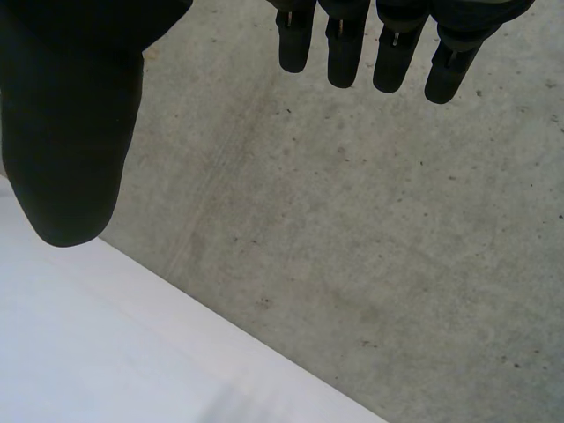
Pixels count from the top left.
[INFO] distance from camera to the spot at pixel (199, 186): 28.2 in
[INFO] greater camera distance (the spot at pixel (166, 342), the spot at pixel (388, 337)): The spot at pixel (388, 337)
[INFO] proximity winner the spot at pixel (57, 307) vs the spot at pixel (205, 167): The spot at pixel (57, 307)
